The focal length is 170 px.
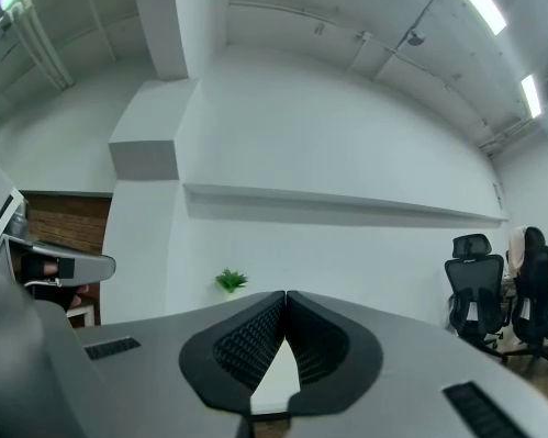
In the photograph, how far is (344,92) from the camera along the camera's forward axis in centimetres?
117.4

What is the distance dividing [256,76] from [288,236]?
1.269 meters

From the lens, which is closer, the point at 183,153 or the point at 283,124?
the point at 183,153

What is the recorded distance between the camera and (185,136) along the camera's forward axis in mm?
777

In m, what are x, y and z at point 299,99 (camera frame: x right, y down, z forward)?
(0.175, -0.898, 1.062)

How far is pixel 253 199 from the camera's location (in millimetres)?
1013

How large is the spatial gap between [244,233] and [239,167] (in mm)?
372

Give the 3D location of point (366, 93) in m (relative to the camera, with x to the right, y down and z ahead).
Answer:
(0.888, -1.231, 1.231)

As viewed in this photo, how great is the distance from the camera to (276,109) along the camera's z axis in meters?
1.006

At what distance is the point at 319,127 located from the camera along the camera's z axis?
101.7 centimetres

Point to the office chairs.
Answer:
[473,285]

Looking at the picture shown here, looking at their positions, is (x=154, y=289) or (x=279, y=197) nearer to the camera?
(x=154, y=289)

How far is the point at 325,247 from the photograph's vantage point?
1001 millimetres

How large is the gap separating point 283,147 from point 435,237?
5.182 feet

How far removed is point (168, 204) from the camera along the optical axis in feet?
2.528

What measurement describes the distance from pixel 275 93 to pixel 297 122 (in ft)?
1.048

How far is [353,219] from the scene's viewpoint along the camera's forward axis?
1.070m

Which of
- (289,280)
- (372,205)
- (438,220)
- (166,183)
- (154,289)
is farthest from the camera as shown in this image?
(438,220)
